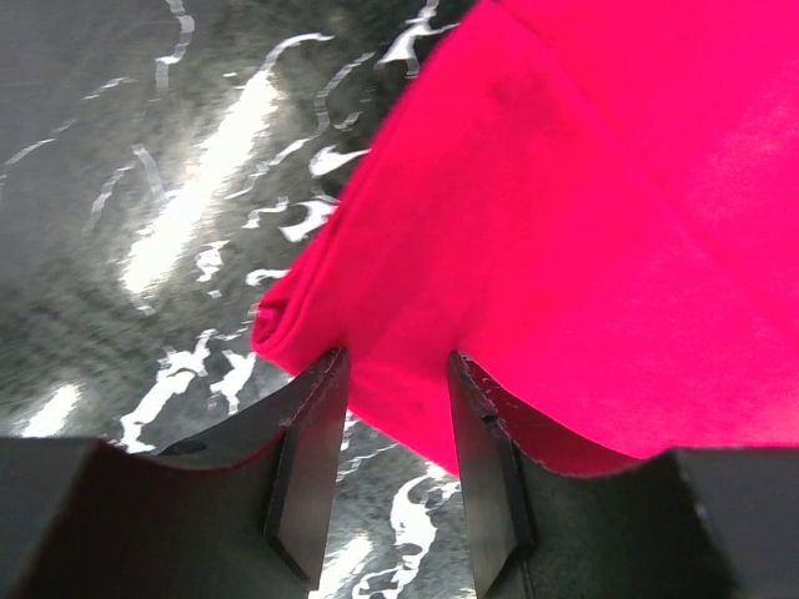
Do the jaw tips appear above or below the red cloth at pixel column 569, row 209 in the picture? below
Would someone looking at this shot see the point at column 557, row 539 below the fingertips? yes
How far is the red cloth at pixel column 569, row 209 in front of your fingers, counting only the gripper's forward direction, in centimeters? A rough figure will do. 4
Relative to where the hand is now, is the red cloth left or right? right
